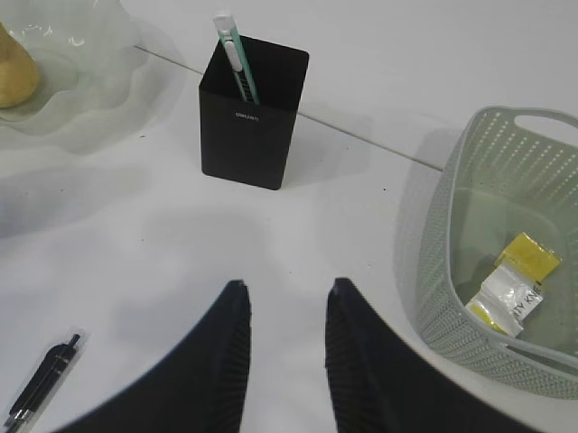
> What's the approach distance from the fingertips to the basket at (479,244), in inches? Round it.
9 inches.
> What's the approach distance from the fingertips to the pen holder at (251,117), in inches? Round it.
9 inches.
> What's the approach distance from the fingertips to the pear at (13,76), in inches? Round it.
12 inches.
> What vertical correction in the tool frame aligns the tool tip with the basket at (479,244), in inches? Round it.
5 inches down.
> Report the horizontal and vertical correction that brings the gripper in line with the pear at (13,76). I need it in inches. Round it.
9 inches to the left / 0 inches up.
